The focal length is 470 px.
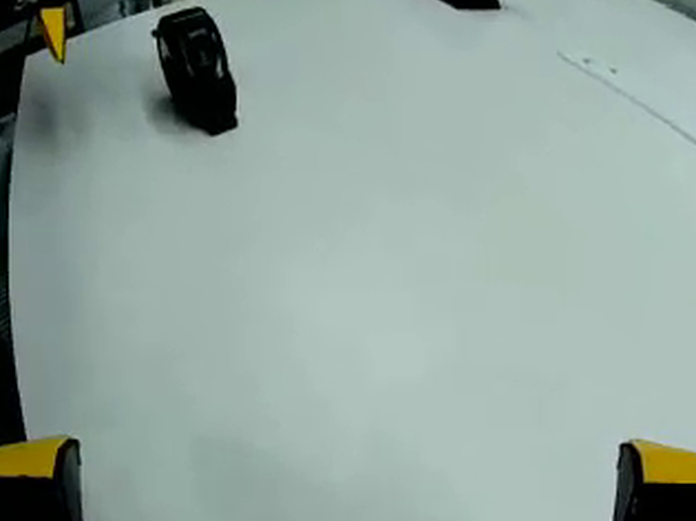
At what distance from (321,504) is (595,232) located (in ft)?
0.748

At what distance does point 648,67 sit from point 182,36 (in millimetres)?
506

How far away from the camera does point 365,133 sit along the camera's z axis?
340mm

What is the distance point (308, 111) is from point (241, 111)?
0.183 feet

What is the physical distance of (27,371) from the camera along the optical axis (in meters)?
0.208

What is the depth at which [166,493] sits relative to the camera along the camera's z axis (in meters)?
0.175

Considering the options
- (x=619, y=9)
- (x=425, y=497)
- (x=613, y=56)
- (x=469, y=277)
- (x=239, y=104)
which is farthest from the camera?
(x=619, y=9)

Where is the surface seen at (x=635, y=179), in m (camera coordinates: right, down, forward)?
(0.220, -0.057, 0.306)

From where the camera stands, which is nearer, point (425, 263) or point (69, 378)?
point (69, 378)

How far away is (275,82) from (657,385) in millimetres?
374

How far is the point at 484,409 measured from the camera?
0.203 metres

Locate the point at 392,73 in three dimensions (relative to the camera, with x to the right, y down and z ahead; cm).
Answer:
(4.1, -17.0, 40.1)

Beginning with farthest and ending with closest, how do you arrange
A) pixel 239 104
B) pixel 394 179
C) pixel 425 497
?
pixel 239 104 > pixel 394 179 > pixel 425 497

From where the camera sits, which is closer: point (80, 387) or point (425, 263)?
point (80, 387)

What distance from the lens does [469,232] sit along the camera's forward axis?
274mm

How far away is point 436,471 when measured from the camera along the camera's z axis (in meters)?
0.185

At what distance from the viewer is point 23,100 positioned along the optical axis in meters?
0.416

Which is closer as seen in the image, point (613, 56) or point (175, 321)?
point (175, 321)

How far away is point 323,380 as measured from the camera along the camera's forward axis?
0.215 metres

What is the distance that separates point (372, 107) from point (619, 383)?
0.274 m

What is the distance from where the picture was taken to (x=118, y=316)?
0.236m

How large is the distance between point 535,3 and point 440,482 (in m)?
0.638

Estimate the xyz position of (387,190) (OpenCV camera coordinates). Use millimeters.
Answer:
(26, -45, 298)
